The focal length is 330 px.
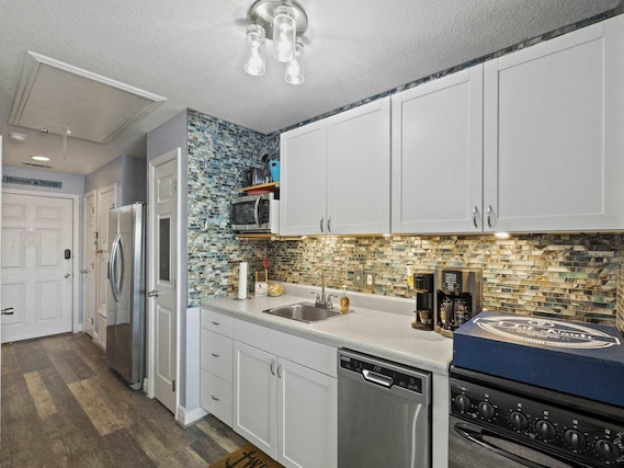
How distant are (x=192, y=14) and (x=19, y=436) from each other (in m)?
3.01

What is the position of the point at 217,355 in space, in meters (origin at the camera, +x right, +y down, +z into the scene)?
(-0.69, 0.90, 2.43)

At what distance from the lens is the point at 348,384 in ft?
5.11

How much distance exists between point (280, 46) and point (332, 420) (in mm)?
1747

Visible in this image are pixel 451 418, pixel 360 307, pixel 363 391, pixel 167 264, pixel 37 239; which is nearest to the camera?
pixel 451 418

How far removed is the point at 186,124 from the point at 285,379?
1985 millimetres

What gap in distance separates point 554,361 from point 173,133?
9.26ft

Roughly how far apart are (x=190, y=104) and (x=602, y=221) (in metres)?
2.52

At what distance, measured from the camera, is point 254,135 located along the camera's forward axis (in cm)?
304

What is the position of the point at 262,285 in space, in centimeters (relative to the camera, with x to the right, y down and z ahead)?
(-42, 45, 286)

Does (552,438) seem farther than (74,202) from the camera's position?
No

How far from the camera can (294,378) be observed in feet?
6.05

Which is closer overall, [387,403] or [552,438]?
[552,438]

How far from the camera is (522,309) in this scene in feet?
5.25

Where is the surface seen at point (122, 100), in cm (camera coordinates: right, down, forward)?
(-132, -93, 232)

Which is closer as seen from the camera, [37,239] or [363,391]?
[363,391]

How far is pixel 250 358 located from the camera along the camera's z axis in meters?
2.13

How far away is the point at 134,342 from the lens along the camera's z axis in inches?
121

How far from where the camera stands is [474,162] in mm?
1470

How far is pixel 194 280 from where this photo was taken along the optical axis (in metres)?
2.58

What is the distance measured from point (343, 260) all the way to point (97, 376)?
2.88 metres

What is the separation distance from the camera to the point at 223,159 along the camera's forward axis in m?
2.79

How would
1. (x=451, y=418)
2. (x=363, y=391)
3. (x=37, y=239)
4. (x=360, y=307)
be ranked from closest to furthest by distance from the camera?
(x=451, y=418) < (x=363, y=391) < (x=360, y=307) < (x=37, y=239)
